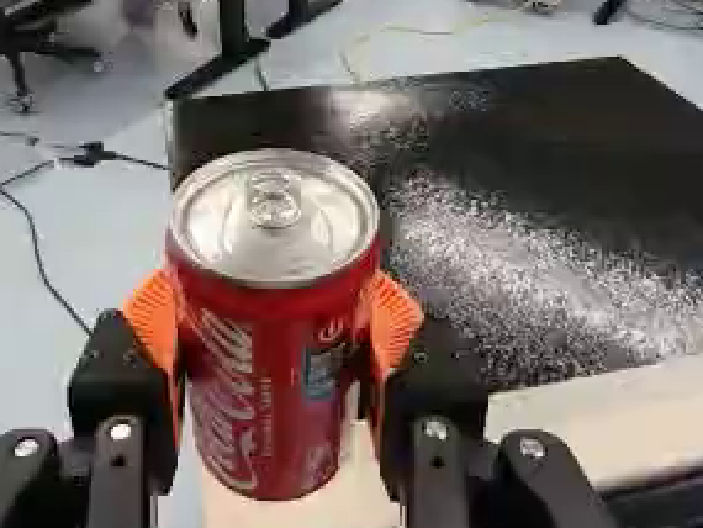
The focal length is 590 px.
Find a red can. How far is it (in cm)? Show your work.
Position in the image: (270, 245)
Edges: (183, 324), (363, 324)
Size in the image = 363 - 183 = 180 px
True size ≈ 4.7 cm
Distance = focal length · true size / size in the image = 590 · 4.7 / 180 = 15.4 cm
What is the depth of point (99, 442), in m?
0.124
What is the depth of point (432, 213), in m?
0.419
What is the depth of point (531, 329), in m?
0.339
